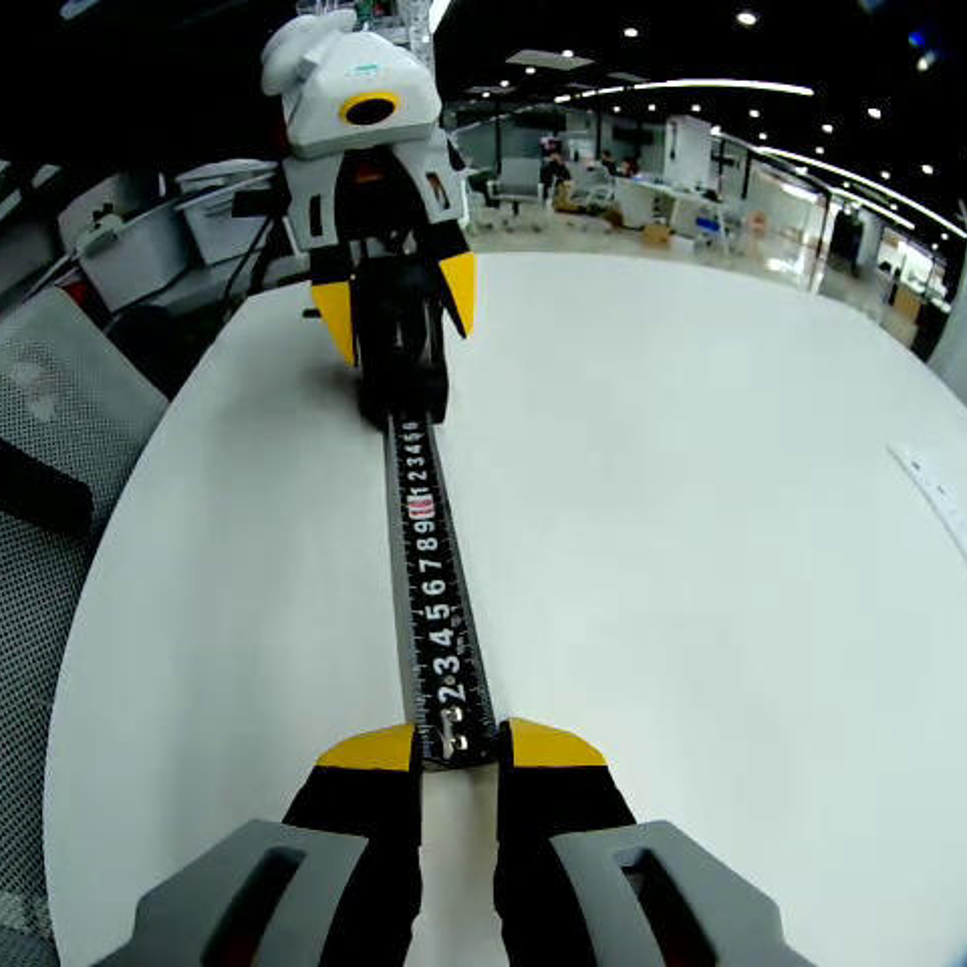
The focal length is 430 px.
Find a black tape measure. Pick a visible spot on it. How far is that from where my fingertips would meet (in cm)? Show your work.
Where the fingertips would meet: at (474, 710), depth ~ 12.5 cm
Black tape measure: at (454, 720), depth ~ 11.8 cm
Ahead = object depth - fingertip depth = 11.8 - 12.5 = -0.7 cm
Right of the fingertips ~ -0.6 cm
Down from the fingertips ~ 0.0 cm
Total distance = sqrt(ahead**2 + right**2 + down**2) = sqrt((-0.7)**2 + (-0.6)**2 + 0.0**2) = 0.9 cm
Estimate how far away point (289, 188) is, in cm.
16.6
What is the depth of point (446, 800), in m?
0.111
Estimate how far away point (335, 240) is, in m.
0.186
